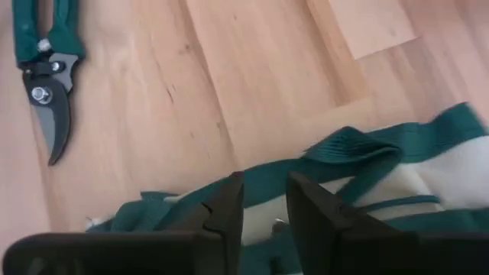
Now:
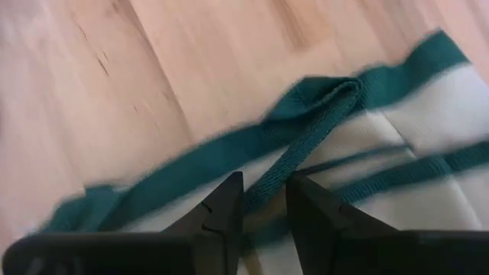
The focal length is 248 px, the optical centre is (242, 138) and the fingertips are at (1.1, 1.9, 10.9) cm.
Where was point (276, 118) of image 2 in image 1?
[311, 157]
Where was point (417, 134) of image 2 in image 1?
[443, 189]
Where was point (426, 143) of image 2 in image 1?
[452, 197]
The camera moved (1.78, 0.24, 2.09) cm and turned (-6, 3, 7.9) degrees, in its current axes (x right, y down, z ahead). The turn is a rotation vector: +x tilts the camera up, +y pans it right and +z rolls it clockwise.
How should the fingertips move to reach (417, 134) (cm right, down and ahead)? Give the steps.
Match in image 1: (443, 189)
Lens distortion: small
Without the rotation = (443, 189) rotated by (6, -3, -7.9) degrees = (424, 135)
Disparity in x = 424 - 417 = 7 px, too small to triangulate
Depth by eye ≈ 12.1 cm
Right of the camera ≈ 8.7 cm
Down from the camera ≈ -0.2 cm
Offset = (right, down, depth) - fingertips = (8.7, -0.2, 12.1) - (1.1, 1.9, 10.9) = (7.6, -2.1, 1.2) cm
Would the fingertips close on that exact spot? no
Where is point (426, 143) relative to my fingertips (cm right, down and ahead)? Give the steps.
Match in image 1: (452, 197)
Lens distortion: small
Without the rotation = (452, 197) rotated by (6, -3, -7.9) degrees = (432, 142)
Disparity in x = 432 - 426 = 6 px, too small to triangulate
Depth by eye ≈ 12.1 cm
Right of the camera = (x - centre x) * depth / focal length = (426 - 242) * 12.1 / 248 = 9.0 cm
Down from the camera = (y - centre y) * depth / focal length = (143 - 138) * 12.1 / 248 = 0.2 cm
Offset = (right, down, depth) - fingertips = (9.0, 0.2, 12.1) - (1.1, 1.9, 10.9) = (7.9, -1.7, 1.2) cm
Would the fingertips close on that exact spot? no
